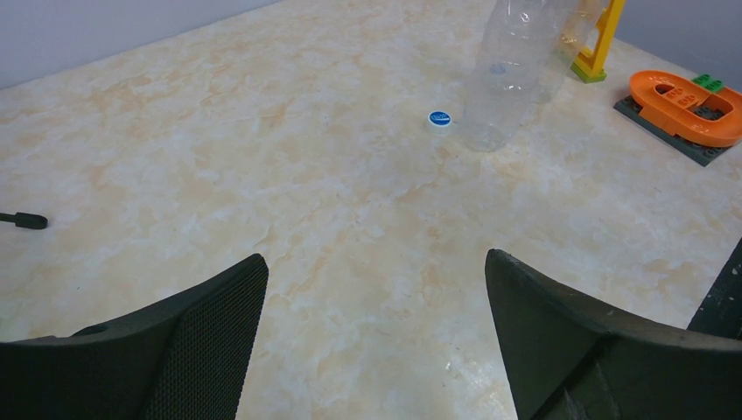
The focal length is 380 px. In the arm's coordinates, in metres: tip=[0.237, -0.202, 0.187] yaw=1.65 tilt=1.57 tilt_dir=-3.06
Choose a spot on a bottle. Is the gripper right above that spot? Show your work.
Bottle: pixel (527, 21)
Spot straight below the gripper: (370, 383)
Error right in the picture ≈ 0.132 m
Error up in the picture ≈ 0.258 m
Picture right, in the arm's axes = (cos(yaw), sin(yaw)) = (cos(1.65), sin(1.65)) = (-0.079, 0.997)
Picture up, in the arm's axes = (-sin(yaw), cos(yaw)) = (-0.997, -0.079)
Move = error right × picture right + error up × picture up = 0.132 × (-0.079, 0.997) + 0.258 × (-0.997, -0.079) = (-0.268, 0.111) m
Goal = tip + move = (0.237, -0.202) + (-0.268, 0.111) = (-0.031, -0.091) m
Distance to move = √((-0.268)² + 0.111²) = 0.290 m
Lined up (within 0.02 m)? 0.290 ≥ 0.02, so no
